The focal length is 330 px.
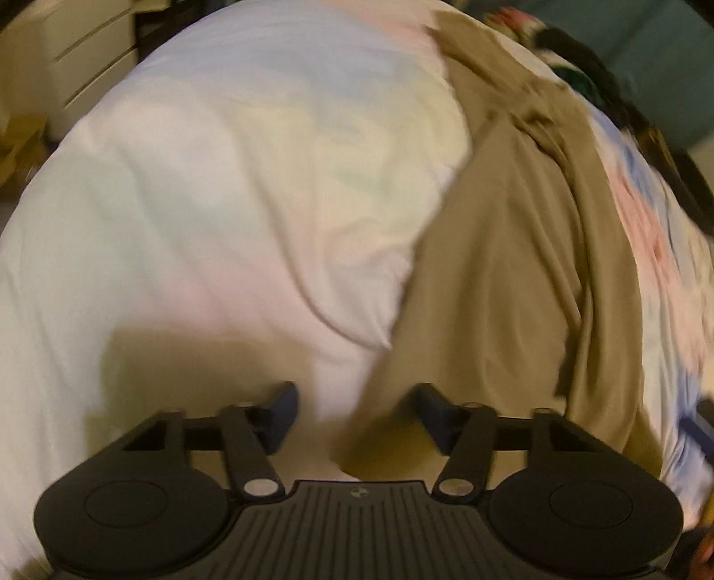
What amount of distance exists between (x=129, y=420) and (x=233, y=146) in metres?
0.20

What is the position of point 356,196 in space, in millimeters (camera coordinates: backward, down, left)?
(-227, -78, 0)

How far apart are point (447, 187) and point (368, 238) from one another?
9.6 centimetres

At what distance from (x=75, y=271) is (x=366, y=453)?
20.9cm

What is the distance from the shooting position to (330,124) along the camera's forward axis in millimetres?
249

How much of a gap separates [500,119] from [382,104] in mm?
139

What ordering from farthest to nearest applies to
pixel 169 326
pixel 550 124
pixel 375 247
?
pixel 550 124, pixel 375 247, pixel 169 326

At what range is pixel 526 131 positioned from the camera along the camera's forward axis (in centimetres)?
31.4

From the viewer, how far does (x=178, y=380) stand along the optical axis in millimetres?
157

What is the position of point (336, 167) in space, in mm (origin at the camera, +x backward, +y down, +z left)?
(-231, -102, 15)

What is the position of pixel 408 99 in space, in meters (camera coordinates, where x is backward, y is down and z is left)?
(-0.294, -0.213, -0.053)

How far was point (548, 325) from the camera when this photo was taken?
0.22m

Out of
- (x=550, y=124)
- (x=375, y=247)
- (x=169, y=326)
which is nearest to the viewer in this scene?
(x=169, y=326)

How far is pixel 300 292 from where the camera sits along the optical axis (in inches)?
7.56

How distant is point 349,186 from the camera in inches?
8.98

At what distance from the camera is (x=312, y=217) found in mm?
211

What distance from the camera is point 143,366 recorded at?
0.15 meters

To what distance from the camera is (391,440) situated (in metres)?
0.17

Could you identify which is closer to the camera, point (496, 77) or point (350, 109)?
point (350, 109)

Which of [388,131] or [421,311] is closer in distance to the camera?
[421,311]

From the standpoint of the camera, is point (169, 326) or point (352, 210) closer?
point (169, 326)

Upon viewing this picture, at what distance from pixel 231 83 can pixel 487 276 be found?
0.889ft

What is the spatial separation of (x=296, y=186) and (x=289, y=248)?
0.05 m
